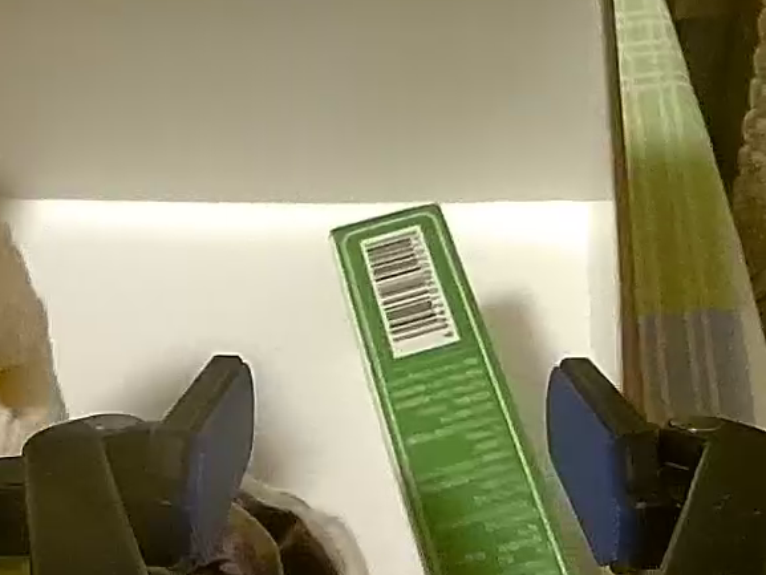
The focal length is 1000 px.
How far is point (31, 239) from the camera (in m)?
0.346
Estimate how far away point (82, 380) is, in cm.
30.4
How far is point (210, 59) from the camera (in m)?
0.294
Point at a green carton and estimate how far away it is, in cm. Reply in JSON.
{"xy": [470, 417], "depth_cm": 22.0}
